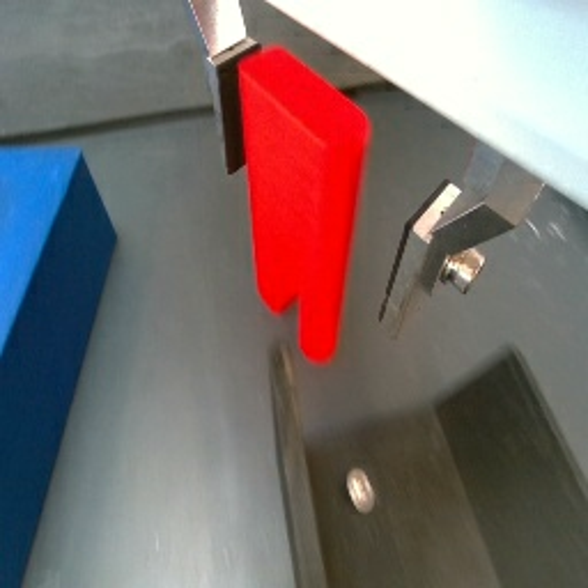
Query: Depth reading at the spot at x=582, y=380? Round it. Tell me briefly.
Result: The camera is 18cm from the spot at x=582, y=380.
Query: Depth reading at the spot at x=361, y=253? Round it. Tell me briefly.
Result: The camera is 22cm from the spot at x=361, y=253.
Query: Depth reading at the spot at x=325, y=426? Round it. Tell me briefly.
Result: The camera is 17cm from the spot at x=325, y=426.
